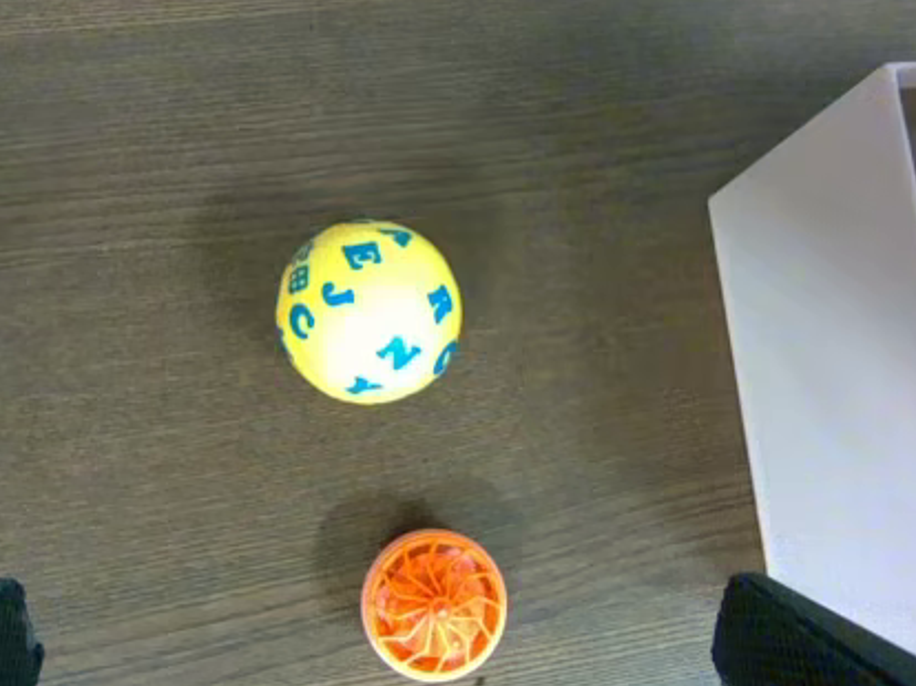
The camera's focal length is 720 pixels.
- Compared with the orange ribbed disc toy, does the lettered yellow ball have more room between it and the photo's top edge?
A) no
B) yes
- A
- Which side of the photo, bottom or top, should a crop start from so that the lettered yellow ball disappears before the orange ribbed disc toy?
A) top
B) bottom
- A
